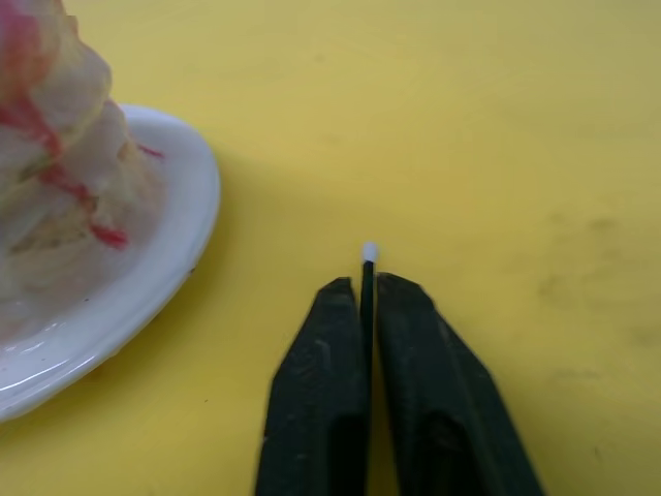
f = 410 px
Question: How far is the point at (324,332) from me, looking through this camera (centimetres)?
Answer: 7.4 cm

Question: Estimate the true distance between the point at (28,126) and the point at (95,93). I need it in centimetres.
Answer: 1.8 cm

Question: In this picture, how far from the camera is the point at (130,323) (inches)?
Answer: 3.6 in

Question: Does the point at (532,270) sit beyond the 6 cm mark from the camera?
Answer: yes

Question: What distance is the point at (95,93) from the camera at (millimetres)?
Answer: 91 mm

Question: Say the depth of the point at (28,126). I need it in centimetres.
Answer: 7.8 cm

